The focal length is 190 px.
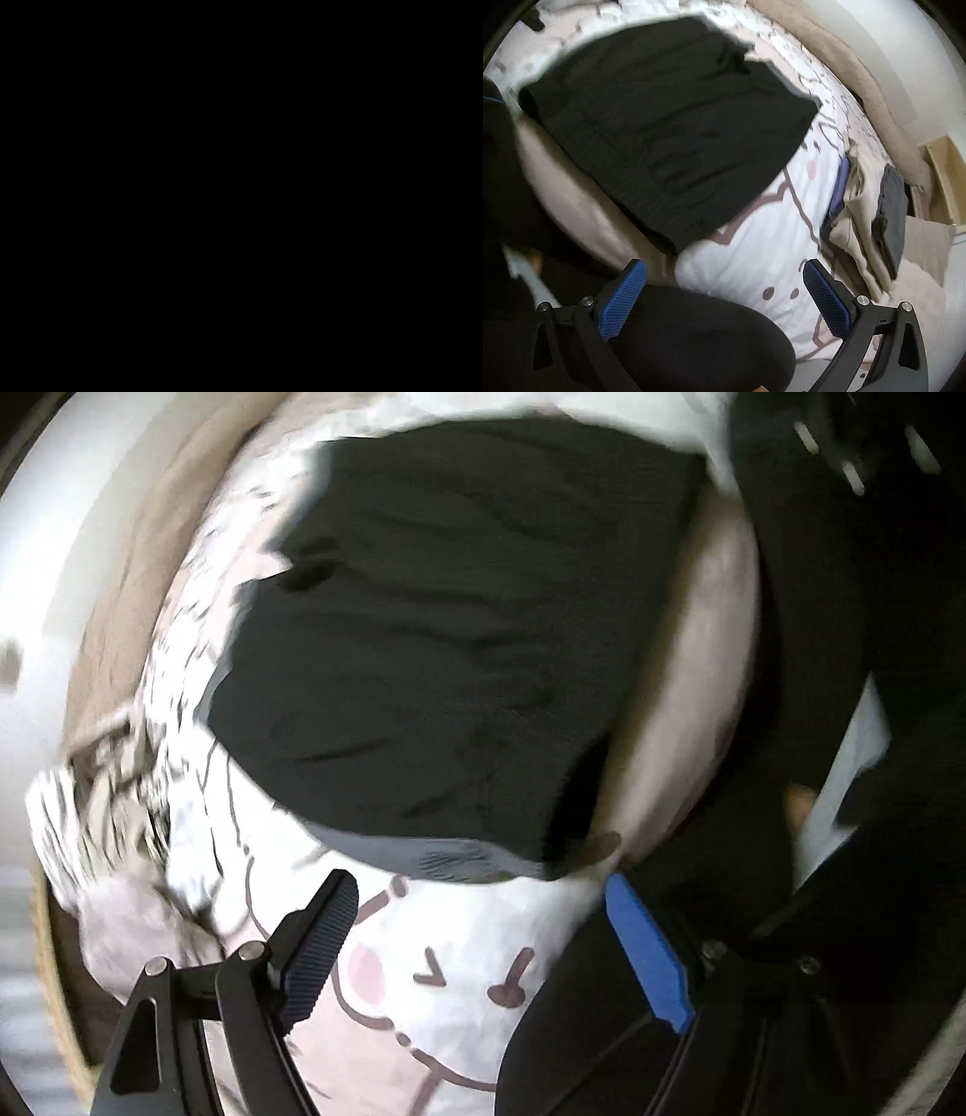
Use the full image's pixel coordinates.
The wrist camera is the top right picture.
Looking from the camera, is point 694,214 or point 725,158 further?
point 725,158

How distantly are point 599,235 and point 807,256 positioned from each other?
0.28 meters

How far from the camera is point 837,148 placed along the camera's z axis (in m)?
0.43

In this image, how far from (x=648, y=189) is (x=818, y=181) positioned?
11.94 inches

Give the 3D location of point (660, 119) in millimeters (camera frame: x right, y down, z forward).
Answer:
(-77, -104, 191)

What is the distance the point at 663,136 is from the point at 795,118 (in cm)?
27.6

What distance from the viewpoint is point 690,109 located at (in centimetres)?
21.2

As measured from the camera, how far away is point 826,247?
0.29 m

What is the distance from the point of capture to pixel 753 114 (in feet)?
0.89

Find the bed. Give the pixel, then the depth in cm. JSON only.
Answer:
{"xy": [754, 256], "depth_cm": 22.2}

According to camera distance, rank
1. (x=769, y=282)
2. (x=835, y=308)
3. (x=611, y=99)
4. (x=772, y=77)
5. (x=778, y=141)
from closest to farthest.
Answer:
(x=835, y=308), (x=611, y=99), (x=769, y=282), (x=778, y=141), (x=772, y=77)

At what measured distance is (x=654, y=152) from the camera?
185 mm

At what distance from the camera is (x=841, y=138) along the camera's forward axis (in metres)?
0.47

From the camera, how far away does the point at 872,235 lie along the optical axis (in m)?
0.24

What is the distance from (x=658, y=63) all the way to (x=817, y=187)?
1.156 ft

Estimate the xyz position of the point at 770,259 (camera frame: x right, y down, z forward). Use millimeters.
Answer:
(57, 69, 232)

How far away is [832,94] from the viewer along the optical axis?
58.8 centimetres

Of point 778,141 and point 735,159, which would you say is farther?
point 778,141
